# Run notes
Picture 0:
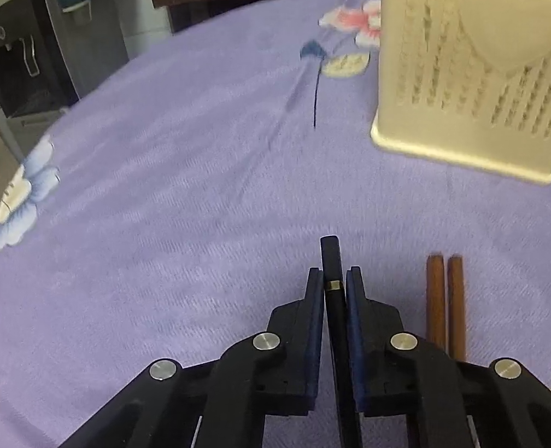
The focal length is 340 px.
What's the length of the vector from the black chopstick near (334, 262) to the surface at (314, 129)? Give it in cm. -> Taking depth into account, the black chopstick near (334, 262) and the surface at (314, 129) are 12.1 cm apart.
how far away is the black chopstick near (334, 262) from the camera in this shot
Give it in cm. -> The camera is separated from the black chopstick near (334, 262) by 12.3 cm.
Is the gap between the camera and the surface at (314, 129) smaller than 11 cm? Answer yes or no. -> no
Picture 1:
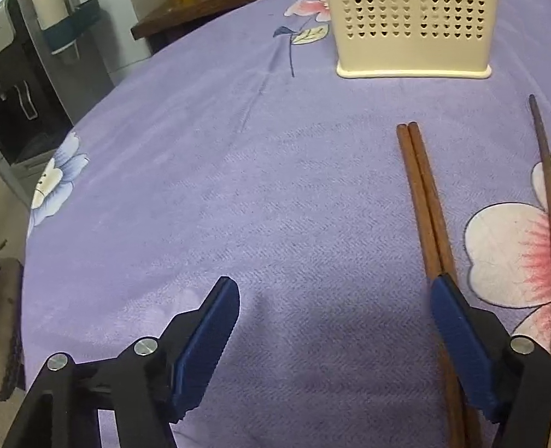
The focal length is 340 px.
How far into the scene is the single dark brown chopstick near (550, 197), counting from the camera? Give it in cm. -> The single dark brown chopstick near (550, 197) sits 13.6 cm from the camera.
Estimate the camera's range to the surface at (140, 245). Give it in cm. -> The depth of the surface at (140, 245) is 19.4 cm.
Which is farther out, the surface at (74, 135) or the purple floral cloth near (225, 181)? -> Comparing the purple floral cloth near (225, 181) and the surface at (74, 135), the more distant object is the surface at (74, 135).
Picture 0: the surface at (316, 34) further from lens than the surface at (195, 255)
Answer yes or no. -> yes
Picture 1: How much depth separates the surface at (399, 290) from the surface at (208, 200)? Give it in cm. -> With the surface at (399, 290) set to zero depth, the surface at (208, 200) sits at 6.5 cm.
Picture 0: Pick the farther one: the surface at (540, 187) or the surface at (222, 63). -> Of the pair the surface at (540, 187) and the surface at (222, 63), the one farther out is the surface at (222, 63).
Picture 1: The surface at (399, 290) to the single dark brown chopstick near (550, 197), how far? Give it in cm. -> The distance of the surface at (399, 290) from the single dark brown chopstick near (550, 197) is about 10.2 cm.
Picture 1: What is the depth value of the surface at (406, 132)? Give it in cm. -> Relative to the camera, the surface at (406, 132) sits at a depth of 18.9 cm.
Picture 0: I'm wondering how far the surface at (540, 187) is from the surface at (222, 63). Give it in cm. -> The distance from the surface at (222, 63) to the surface at (540, 187) is 28.5 cm.
